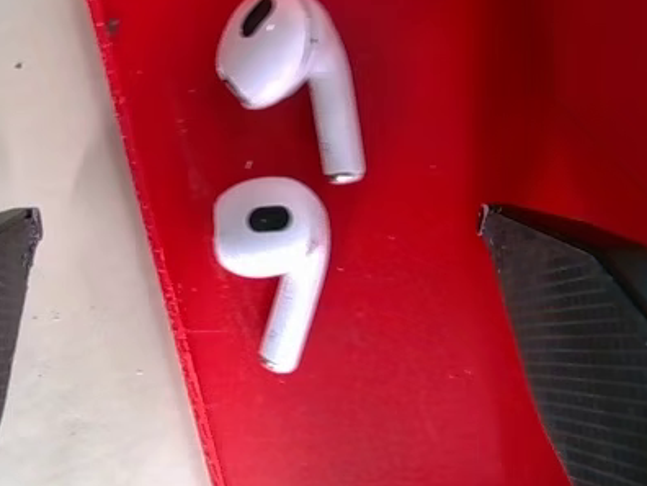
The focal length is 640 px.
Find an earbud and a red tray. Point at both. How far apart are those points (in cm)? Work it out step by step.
Earbud: at (278, 45), depth ≈ 10.8 cm
Red tray: at (350, 454), depth ≈ 12.7 cm
Gap in the image plane ≈ 7.9 cm
Depth gap = 12.7 − 10.8 = 1.9 cm
Distance = √(gap in the image plane² + depth gap²) = √(7.9² + 1.9²) = 8.1 cm
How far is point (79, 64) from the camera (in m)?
0.127
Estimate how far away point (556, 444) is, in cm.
8.1
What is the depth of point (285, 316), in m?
0.119
